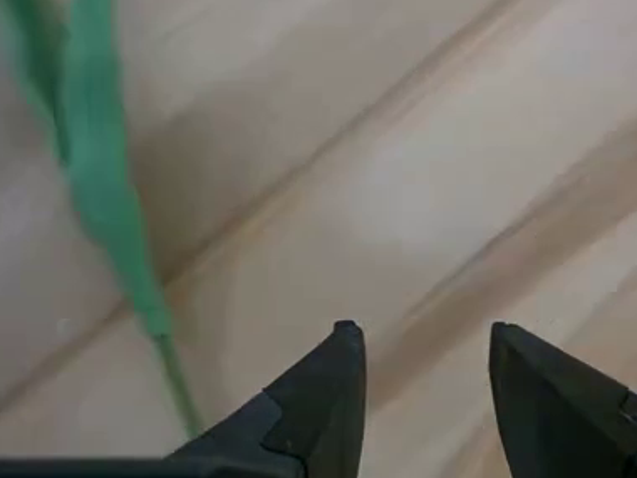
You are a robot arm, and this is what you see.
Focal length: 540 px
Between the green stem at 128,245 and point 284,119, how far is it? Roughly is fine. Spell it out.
Five centimetres
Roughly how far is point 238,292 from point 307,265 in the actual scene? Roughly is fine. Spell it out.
Two centimetres
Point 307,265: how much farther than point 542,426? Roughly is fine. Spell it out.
Nine centimetres
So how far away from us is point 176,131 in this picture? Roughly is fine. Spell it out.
Fifteen centimetres
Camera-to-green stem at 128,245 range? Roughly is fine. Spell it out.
Fifteen centimetres
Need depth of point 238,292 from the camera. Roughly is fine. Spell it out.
Sixteen centimetres
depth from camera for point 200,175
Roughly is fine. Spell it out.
Sixteen centimetres
